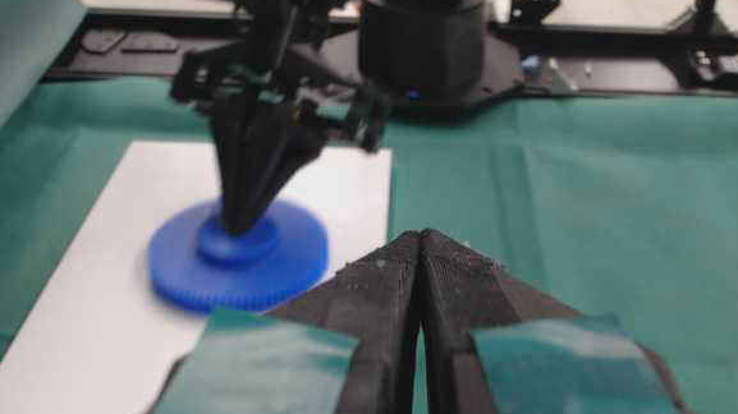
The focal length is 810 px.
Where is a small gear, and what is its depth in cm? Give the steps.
Position in the image: (294, 262)
Edge pixels: (147, 258), (327, 254)
Size in pixels = sqrt((327 - 147)^2 + (258 - 254)^2) = 180 px
Real size: about 11.6 cm
Depth = focal length * real size / size in pixels = 810 * 11.6 / 180 = 52.2 cm
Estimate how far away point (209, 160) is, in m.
0.656
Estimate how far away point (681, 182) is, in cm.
65.7
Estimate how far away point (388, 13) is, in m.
0.717
